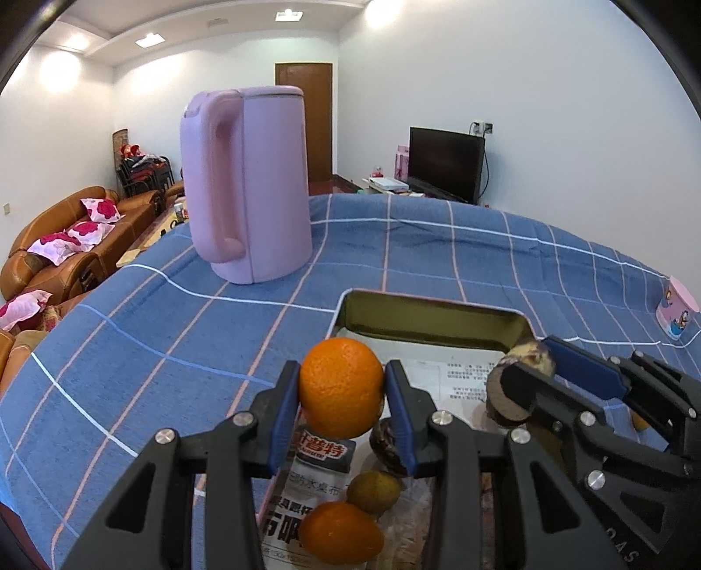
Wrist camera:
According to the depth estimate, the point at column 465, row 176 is 54.9 inches from the camera.
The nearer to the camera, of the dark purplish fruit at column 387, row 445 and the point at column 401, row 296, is the dark purplish fruit at column 387, row 445.
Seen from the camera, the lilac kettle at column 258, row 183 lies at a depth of 9.2 inches.
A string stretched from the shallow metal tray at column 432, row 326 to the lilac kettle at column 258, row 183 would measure 8.1 inches.
